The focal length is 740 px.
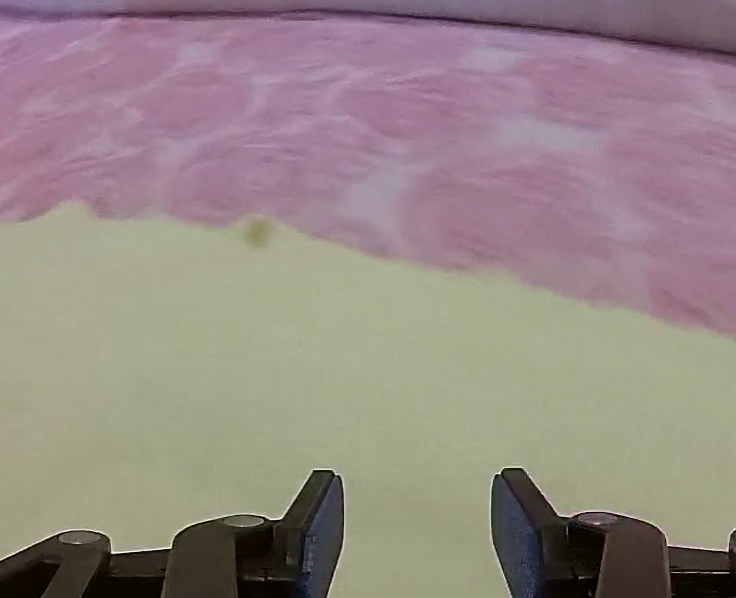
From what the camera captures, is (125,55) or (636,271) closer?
(636,271)

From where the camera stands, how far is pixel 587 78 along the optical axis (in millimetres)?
522

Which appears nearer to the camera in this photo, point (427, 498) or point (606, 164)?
point (427, 498)

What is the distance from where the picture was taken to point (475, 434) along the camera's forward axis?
0.25 meters

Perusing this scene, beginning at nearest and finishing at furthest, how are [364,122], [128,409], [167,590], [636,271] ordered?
[167,590], [128,409], [636,271], [364,122]

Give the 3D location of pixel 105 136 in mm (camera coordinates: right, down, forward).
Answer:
(-195, -121, 525)

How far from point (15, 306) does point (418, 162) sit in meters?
0.24

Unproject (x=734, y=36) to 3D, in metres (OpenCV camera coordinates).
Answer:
(0.294, -0.216, 0.531)

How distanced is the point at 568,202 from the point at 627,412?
6.65 inches

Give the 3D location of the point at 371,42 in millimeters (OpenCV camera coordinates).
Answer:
(1, -219, 616)

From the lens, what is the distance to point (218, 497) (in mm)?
221

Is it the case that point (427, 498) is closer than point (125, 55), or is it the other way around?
point (427, 498)

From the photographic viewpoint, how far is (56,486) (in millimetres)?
238

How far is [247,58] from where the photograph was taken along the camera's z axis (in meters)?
0.62

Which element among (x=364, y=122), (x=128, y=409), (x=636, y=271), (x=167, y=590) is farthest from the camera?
(x=364, y=122)

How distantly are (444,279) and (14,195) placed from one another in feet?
1.03

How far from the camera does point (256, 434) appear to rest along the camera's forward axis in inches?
9.91

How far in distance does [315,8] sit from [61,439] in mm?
547

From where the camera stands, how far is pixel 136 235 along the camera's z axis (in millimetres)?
367

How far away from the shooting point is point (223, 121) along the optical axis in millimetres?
519

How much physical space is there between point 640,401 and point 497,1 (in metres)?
0.46

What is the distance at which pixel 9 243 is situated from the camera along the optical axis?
37.4 centimetres

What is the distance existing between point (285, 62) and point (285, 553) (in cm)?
55.8
